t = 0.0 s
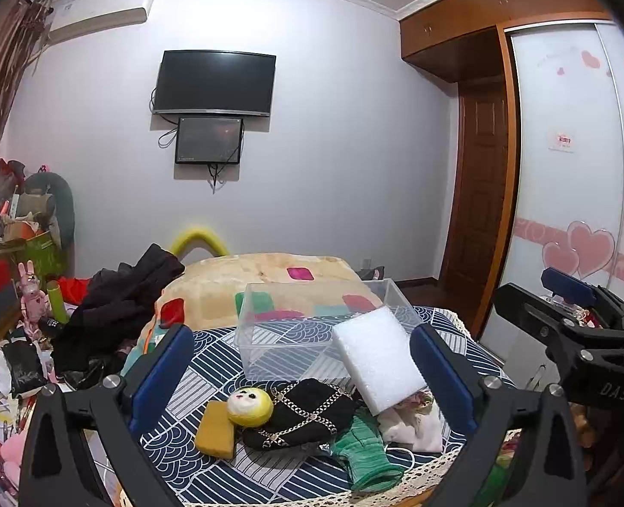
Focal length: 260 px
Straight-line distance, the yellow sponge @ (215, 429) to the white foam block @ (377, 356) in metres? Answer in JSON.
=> {"result_m": 0.2}
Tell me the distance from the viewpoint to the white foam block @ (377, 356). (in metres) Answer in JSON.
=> {"result_m": 0.3}
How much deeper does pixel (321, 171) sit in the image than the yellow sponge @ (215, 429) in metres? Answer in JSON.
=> {"result_m": 1.5}
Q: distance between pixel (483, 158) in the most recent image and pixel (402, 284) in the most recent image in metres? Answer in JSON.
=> {"result_m": 1.4}
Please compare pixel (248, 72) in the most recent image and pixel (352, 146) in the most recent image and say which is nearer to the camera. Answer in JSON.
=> {"result": "pixel (248, 72) in the most recent image"}
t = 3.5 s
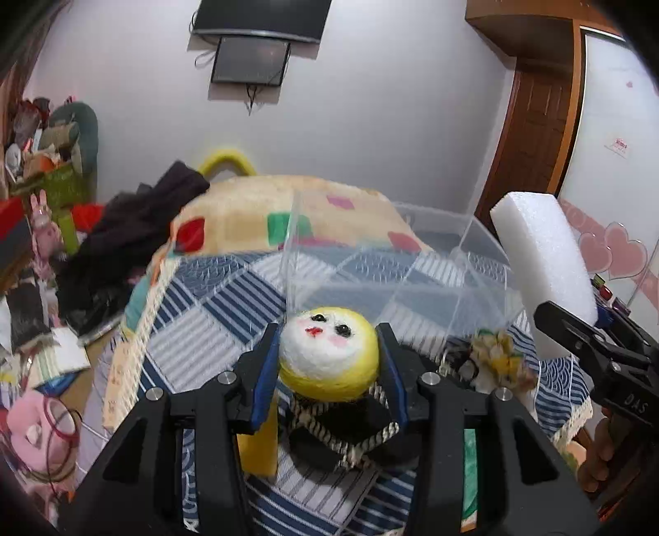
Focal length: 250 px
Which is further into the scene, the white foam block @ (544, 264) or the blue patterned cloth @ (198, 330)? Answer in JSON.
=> {"result": "blue patterned cloth"}
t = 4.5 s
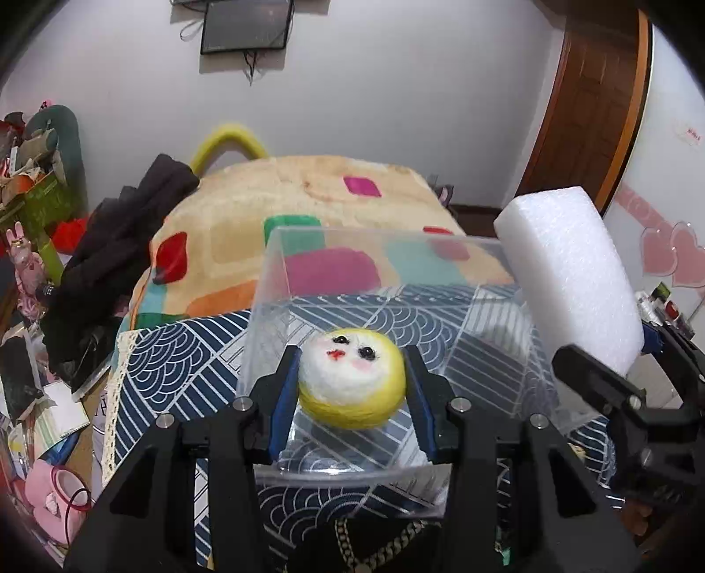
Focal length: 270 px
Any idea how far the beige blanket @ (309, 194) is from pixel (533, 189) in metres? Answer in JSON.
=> {"result_m": 2.0}
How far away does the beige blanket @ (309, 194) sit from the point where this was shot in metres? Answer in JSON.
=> {"result_m": 0.6}
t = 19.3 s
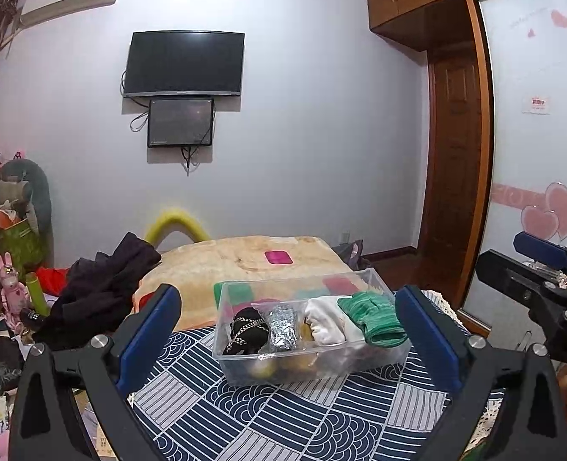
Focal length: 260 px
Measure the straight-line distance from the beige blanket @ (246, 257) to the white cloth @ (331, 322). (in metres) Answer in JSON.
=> {"result_m": 0.6}
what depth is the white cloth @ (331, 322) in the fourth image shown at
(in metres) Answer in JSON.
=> {"result_m": 0.3}
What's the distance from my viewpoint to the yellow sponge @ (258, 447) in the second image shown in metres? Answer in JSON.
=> {"result_m": 0.1}
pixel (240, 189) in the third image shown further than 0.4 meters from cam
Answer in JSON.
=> {"result": true}
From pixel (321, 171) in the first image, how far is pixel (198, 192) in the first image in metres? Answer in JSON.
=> {"result_m": 0.8}
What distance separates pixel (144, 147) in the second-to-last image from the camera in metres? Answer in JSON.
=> {"result_m": 0.9}
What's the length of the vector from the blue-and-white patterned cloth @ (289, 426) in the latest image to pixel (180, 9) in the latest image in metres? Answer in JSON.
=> {"result_m": 2.0}
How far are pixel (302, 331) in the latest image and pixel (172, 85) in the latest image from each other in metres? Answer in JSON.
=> {"result_m": 1.5}
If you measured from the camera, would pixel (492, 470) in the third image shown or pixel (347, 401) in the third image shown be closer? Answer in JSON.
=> {"result": "pixel (492, 470) in the third image shown"}
